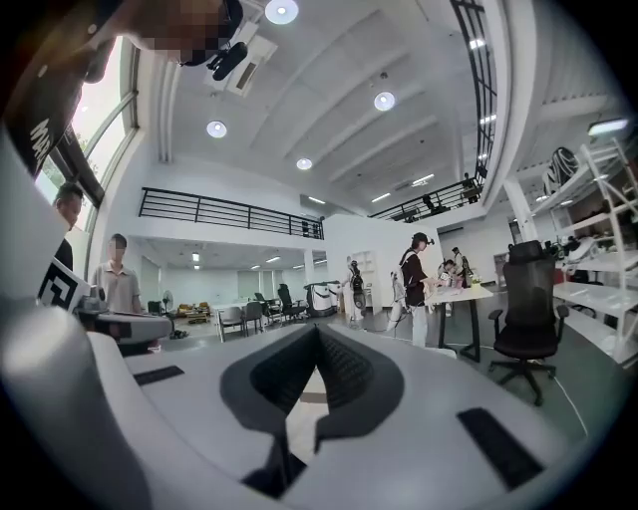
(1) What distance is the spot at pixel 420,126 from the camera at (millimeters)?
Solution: 3699 millimeters
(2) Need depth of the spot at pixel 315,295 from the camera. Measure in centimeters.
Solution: 444.0 centimeters
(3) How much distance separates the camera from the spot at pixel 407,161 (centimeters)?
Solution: 544.5 centimeters
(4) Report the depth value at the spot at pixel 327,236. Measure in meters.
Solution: 5.913 meters
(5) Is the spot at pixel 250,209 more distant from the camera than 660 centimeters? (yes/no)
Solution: no
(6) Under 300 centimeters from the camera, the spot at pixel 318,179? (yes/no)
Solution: no
